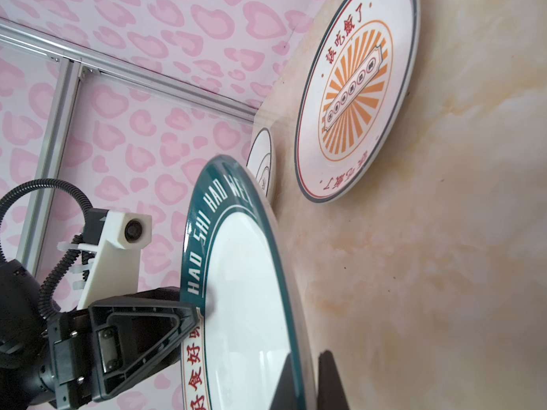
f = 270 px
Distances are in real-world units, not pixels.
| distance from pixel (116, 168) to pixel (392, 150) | 65.8 cm |
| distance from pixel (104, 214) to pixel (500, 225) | 29.2 cm |
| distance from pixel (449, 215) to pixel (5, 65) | 84.1 cm |
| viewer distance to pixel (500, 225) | 10.3 cm |
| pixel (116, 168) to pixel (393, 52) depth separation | 48.1 cm |
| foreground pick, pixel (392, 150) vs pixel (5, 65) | pixel (392, 150) |
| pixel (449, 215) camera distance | 12.7 cm |
